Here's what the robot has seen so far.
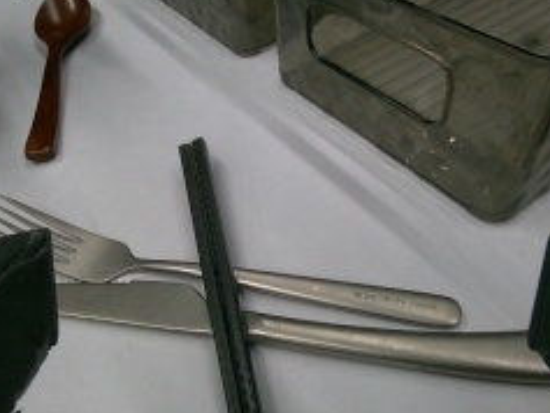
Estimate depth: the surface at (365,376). 7 inches
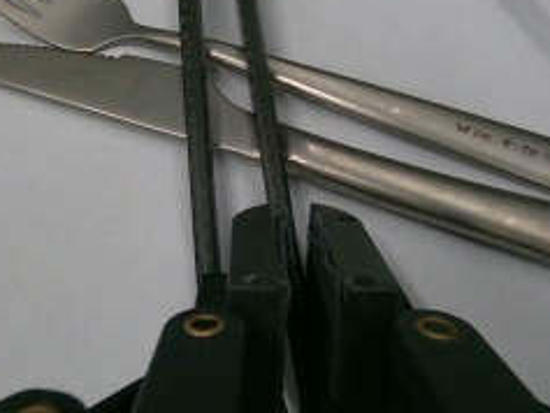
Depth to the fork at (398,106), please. 5 inches
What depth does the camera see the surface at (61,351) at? 4 inches
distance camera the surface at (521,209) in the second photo 4 inches
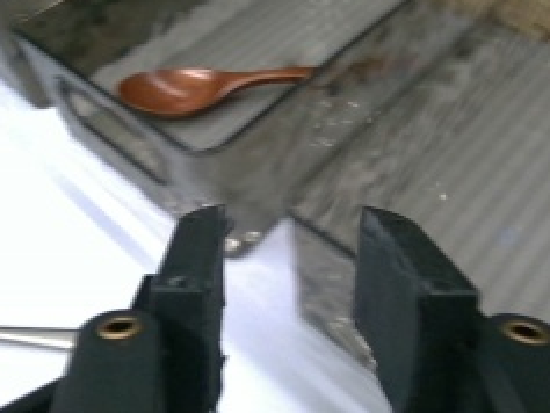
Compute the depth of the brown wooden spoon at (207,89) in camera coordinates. 12 inches
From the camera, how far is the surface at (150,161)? 10 inches
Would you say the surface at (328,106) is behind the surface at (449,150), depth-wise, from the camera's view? No
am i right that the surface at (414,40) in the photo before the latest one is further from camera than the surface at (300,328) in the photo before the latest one Yes
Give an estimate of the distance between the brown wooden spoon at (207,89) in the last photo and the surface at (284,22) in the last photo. 4 inches
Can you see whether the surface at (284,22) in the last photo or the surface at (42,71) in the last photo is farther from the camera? The surface at (284,22) in the last photo
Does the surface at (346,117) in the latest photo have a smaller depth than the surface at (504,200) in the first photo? No
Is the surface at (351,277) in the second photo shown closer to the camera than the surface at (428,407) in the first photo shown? Yes
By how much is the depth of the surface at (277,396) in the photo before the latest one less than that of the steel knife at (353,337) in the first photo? 4 inches
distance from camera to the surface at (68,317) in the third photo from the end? 8 inches
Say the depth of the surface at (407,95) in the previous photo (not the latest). 5 inches
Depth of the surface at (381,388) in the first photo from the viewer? 7 inches
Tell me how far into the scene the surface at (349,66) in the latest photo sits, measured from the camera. 9 inches
